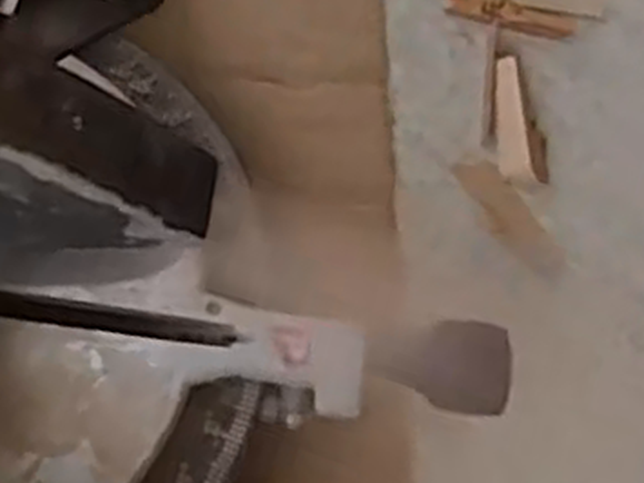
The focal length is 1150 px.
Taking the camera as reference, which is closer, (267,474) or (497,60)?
(267,474)

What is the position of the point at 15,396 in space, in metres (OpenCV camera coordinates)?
(-0.131, 0.066, 0.489)

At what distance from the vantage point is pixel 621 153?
613 millimetres

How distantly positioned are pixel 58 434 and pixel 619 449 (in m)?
0.265

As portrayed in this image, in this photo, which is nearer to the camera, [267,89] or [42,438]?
[42,438]

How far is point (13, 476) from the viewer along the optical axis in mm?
481

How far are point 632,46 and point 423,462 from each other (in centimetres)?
24.8

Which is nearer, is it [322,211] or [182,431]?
[182,431]

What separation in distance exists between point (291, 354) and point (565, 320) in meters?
0.163

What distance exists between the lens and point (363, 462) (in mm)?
563

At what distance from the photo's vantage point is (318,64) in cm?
61.3

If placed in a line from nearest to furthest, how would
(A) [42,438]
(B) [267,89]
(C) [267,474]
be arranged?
(A) [42,438], (C) [267,474], (B) [267,89]

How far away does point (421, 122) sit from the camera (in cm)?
61.6

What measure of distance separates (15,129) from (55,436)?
0.265 m

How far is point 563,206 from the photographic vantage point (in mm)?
606

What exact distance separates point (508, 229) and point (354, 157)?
0.284ft

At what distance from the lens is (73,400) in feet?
1.603

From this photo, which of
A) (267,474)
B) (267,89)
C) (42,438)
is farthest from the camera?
(267,89)

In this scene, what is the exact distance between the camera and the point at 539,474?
56.8 cm

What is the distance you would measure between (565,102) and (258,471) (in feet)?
0.817

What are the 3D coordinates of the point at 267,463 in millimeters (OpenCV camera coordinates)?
(-26, 104, 555)

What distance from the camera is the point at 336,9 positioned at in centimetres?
61.3

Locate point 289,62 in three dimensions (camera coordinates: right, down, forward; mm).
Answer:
(-17, -96, 612)
